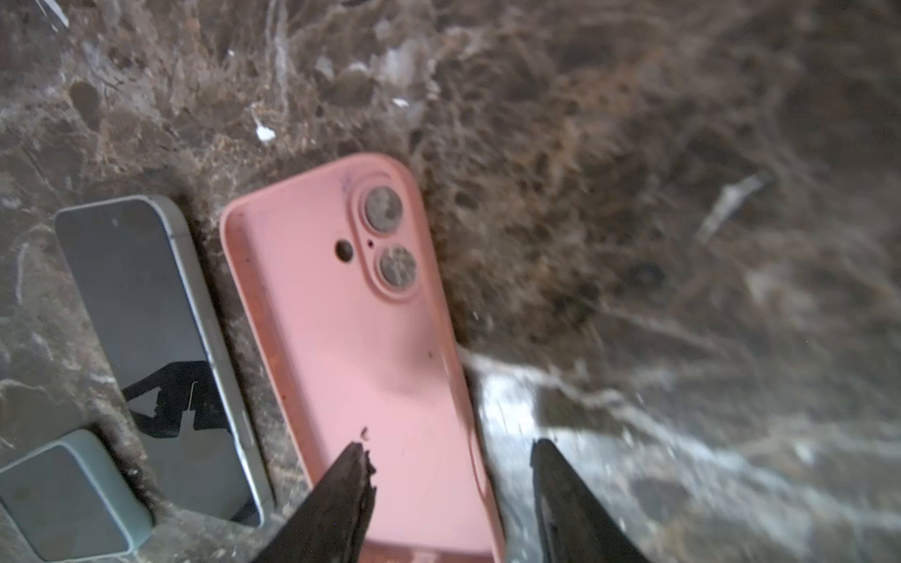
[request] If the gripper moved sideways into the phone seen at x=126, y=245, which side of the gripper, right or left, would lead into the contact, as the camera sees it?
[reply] left
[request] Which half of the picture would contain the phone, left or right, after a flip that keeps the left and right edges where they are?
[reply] left
